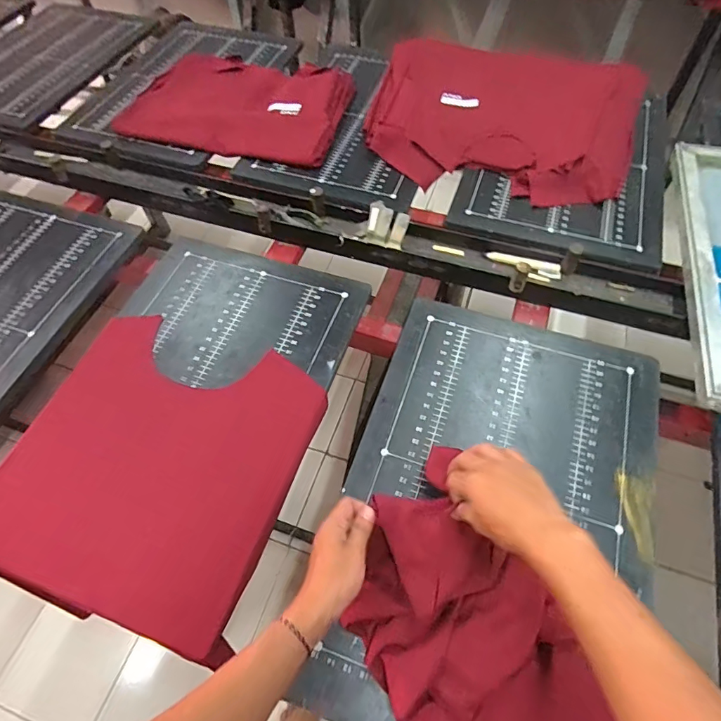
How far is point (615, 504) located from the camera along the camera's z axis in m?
0.612

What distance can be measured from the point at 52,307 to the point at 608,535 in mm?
980

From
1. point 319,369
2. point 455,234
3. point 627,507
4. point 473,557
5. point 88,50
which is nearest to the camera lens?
point 473,557

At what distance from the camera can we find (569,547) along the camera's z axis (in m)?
0.393

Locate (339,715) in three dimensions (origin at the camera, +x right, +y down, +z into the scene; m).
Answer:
(-0.024, 0.390, 0.505)

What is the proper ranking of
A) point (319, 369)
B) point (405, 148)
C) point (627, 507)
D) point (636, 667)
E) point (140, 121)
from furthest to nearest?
point (140, 121) → point (405, 148) → point (319, 369) → point (627, 507) → point (636, 667)

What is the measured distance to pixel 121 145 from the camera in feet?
3.399

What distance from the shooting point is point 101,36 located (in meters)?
1.416

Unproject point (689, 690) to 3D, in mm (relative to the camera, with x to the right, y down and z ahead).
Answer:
(216, 217, 302)

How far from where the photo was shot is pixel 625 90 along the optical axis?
106.4cm

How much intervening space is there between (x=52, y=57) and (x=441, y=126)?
1179 mm

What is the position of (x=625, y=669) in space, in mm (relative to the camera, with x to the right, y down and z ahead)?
(190, 221, 328)

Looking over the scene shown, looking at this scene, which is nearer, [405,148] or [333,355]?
[333,355]

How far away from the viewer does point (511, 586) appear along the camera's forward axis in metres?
0.529

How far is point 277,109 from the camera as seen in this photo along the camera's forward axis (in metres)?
1.097

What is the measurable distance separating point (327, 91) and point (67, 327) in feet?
2.708

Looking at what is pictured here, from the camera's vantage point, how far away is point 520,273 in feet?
2.506

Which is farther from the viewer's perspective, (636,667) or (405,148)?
(405,148)

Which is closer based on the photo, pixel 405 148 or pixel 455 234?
pixel 455 234

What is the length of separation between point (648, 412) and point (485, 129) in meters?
0.698

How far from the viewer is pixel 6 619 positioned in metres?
1.443

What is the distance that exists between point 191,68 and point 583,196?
3.533 feet

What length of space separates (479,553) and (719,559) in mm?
316
